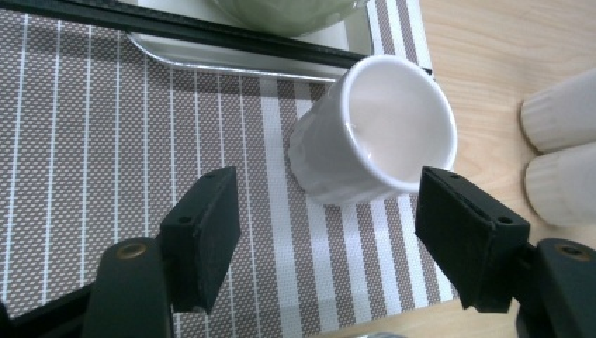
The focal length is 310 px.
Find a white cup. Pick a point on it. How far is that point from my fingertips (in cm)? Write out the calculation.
Where the fingertips would meet: at (324, 189), depth: about 11.4 cm
White cup: at (376, 131), depth: about 18.5 cm
Forward = object depth - fingertip depth = 18.5 - 11.4 = 7.1 cm
Right of the fingertips: about 3.8 cm
Down from the fingertips: about -3.0 cm
Distance = sqrt(forward^2 + right^2 + down^2) = sqrt(7.1^2 + 3.8^2 + (-3.0)^2) = 8.6 cm
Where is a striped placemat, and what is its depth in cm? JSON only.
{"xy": [121, 124], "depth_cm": 15.2}
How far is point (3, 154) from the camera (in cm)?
13.1
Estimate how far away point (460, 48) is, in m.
0.27
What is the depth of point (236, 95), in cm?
17.9
